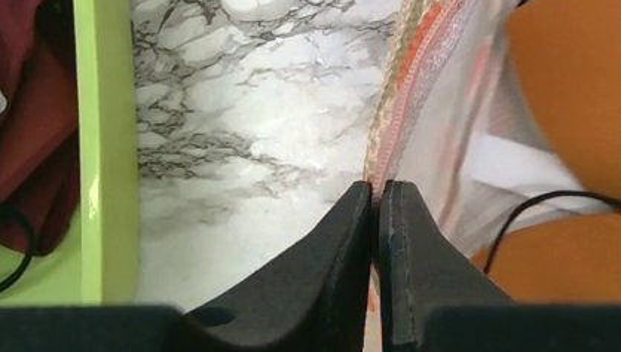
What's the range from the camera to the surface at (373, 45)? Close to 12.4 inches.
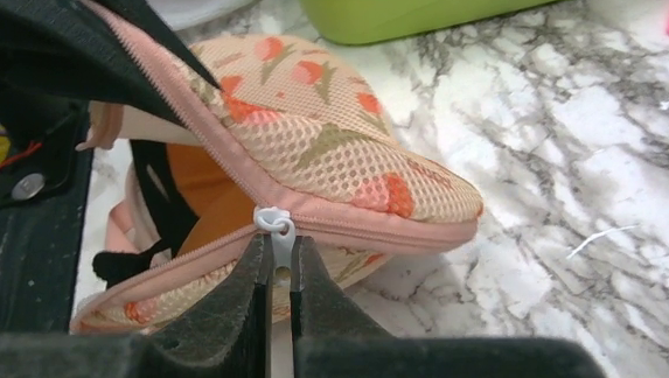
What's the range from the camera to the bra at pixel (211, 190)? Close to 8.1 inches.
